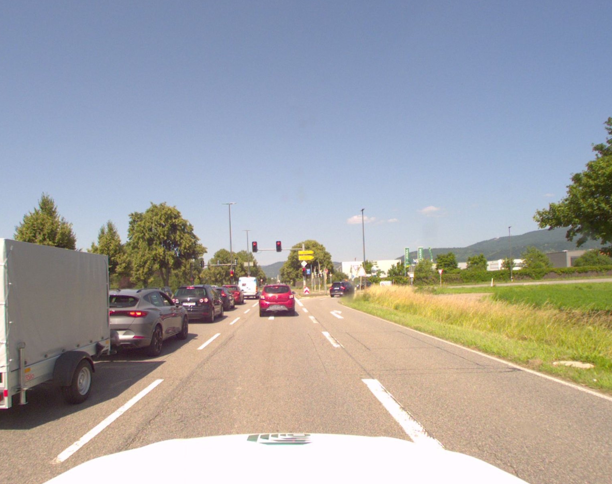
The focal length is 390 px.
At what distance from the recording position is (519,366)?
275 inches

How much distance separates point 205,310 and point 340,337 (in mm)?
6482

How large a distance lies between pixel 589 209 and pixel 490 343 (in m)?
8.10

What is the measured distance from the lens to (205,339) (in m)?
10.5

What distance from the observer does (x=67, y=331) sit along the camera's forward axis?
16.1 ft

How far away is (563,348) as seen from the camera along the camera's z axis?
927 cm

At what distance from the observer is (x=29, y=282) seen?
13.7 ft

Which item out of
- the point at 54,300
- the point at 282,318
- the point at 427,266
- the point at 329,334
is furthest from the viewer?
the point at 427,266

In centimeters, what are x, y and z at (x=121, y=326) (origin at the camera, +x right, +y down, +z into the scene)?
(-379, 169, 748)

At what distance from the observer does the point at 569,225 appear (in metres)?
16.6

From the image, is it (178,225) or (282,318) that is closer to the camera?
(282,318)

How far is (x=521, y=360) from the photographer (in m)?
7.32

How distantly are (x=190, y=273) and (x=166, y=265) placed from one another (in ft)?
25.4

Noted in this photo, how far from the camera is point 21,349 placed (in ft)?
12.7

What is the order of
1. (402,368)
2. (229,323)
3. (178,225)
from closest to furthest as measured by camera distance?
(402,368), (229,323), (178,225)

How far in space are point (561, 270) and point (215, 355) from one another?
267 feet

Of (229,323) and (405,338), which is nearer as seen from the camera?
(405,338)

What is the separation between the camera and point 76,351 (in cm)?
507

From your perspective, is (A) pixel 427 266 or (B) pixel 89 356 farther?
(A) pixel 427 266

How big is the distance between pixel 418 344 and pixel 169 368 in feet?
19.2

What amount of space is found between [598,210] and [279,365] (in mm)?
12643

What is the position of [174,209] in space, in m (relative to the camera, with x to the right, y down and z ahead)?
(-24.07, -5.62, 69.45)

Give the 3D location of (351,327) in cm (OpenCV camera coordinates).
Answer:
(149, 294, 1343)
